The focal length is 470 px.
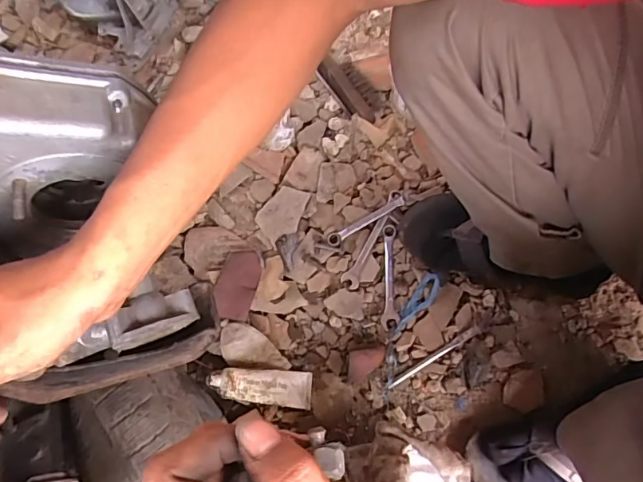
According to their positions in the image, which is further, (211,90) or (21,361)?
(211,90)

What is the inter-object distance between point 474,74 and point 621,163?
0.144m

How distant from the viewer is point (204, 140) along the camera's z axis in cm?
28.7

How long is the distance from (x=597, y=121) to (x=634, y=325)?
425 mm

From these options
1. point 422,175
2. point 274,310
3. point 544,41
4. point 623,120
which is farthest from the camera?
point 422,175

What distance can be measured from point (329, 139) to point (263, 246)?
0.193 metres

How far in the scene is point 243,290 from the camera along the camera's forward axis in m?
0.619

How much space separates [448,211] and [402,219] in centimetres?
6.3

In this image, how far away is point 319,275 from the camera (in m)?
0.653

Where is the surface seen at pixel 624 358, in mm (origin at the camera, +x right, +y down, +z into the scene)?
(393, 153, 607)

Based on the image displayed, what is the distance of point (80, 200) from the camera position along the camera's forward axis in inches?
16.63

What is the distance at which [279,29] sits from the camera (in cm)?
28.6

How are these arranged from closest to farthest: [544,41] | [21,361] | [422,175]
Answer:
1. [21,361]
2. [544,41]
3. [422,175]

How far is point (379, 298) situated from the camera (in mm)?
646

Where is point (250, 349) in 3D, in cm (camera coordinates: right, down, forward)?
(-9.0, 13.8, 59.7)

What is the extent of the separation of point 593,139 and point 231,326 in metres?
0.448

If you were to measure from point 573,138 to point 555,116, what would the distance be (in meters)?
0.029

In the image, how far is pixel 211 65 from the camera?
283 millimetres

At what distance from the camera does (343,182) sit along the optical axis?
27.57 inches

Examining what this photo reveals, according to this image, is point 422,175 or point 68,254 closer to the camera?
point 68,254

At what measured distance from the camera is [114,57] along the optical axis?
31.37 inches

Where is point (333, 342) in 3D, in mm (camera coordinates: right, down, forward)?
(17, 136, 625)
